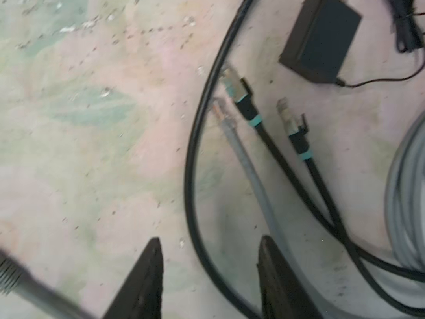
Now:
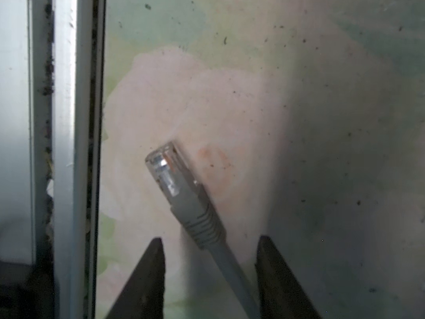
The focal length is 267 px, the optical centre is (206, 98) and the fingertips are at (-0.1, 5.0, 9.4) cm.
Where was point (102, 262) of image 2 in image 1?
out of view
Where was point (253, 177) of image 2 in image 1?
[34, 227]
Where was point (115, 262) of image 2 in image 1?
out of view
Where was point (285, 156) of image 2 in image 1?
[51, 205]
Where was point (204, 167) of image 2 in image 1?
out of view
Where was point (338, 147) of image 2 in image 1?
[83, 185]
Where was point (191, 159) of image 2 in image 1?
out of view
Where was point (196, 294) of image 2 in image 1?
out of view
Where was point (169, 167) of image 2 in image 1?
out of view
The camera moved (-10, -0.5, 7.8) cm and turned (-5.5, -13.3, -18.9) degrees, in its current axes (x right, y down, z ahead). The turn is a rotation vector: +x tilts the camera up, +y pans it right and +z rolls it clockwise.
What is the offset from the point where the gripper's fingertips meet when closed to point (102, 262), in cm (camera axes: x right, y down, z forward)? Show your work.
Same point in image 1: out of view, so can't triangulate
Depth by eye ≈ 12.2 cm
Right of the camera ≈ -4.8 cm
Down from the camera ≈ 7.0 cm
Offset = (right, down, depth) − fingertips = (-4.8, 7.0, 12.2) − (-0.1, 5.0, 9.4) = (-4.7, 2.0, 2.8) cm
Between the fingers? no
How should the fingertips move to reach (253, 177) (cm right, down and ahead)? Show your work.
Same point in image 1: (34, 227)
Lens distortion: small
Corrected for the turn = (34, 227) rotated by (5.5, 13.3, 18.9) degrees = (91, 141)
Disparity in x = 91 − 253 = -162 px
Pixels from centre = 91 − 206 = -115 px
Depth = (focal length × move right − pixels from centre × move ahead) / disparity = (267 × (-10) − (-115) × 7.8) / (-162) = (-2670 − (-897)) / (-162) = -1773 / (-162) = 10.9 cm
Right of the camera ≈ 1.9 cm
Down from the camera ≈ 3.0 cm
Offset = (right, down, depth) − fingertips = (1.9, 3.0, 10.9) − (-0.1, 5.0, 9.4) = (2.0, -2.0, 1.5) cm
Between the fingers? no
